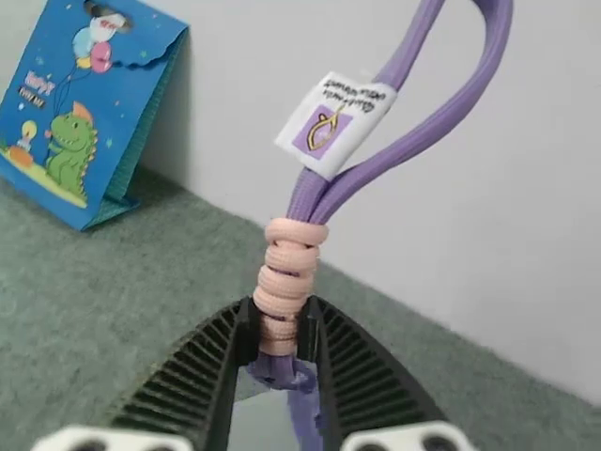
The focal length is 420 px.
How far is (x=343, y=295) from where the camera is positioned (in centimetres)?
49.5

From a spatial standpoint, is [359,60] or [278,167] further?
[278,167]

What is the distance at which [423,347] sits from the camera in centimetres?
45.9

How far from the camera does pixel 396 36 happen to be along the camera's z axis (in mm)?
369

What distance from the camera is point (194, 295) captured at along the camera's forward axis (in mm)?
455

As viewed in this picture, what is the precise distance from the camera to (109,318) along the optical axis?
16.34 inches

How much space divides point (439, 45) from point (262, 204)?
0.929 ft

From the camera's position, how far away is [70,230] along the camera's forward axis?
0.494m

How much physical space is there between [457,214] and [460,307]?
11.6cm

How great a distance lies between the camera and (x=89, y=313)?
0.415m

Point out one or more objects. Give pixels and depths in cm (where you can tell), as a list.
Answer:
- white label [333, 122]
- pink coiled cord [286, 281]
- white wall [526, 188]: 37.3 cm

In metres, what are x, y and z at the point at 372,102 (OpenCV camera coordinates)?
(0.017, -0.033, 0.113)

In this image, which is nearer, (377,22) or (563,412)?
(377,22)

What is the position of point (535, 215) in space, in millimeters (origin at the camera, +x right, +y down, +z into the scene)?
(202, -9, 381)

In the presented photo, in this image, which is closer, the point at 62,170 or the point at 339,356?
the point at 339,356

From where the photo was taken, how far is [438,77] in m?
0.367

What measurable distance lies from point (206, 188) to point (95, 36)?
21.8 cm

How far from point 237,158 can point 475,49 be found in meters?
0.297
